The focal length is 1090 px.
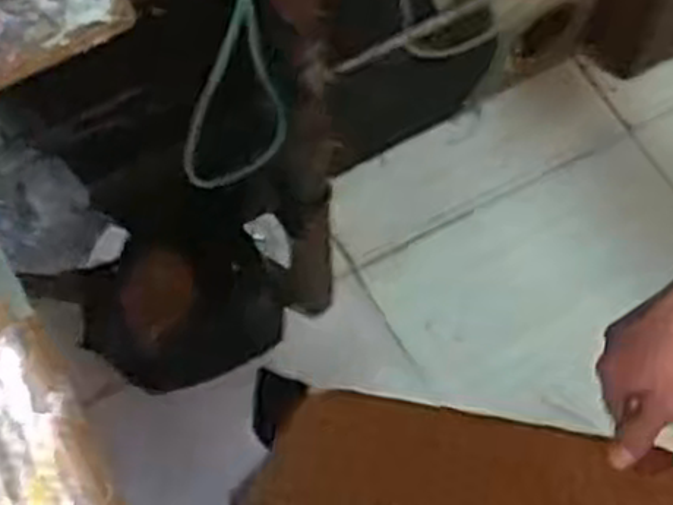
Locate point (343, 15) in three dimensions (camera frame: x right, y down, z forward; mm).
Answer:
(5, -220, 1028)

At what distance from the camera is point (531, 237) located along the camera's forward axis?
132.1 centimetres

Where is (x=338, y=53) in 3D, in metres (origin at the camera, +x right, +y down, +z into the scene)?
(0.001, -0.192, 1.070)

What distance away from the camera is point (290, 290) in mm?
1230

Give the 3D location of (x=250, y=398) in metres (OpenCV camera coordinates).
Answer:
(-0.094, 0.161, 1.185)

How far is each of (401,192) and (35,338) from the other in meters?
0.836

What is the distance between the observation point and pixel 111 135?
1009mm

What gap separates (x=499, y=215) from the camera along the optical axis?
132.1 centimetres

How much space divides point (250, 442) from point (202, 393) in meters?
0.075

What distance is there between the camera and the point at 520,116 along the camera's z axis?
1.340 metres

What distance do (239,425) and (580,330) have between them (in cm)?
41.5

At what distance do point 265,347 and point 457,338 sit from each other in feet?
0.741

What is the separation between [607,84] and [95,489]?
1.040 metres

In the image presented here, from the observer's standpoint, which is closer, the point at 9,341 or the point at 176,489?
the point at 9,341

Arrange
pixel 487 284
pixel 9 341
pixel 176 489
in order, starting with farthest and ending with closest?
pixel 487 284 → pixel 176 489 → pixel 9 341

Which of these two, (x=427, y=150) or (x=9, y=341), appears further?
(x=427, y=150)

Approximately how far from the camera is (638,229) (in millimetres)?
1347

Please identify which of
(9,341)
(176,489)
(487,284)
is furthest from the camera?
(487,284)

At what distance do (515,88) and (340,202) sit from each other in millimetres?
258

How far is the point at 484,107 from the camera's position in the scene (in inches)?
52.24

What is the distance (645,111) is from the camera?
1.373 metres

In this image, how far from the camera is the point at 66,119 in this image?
3.159ft
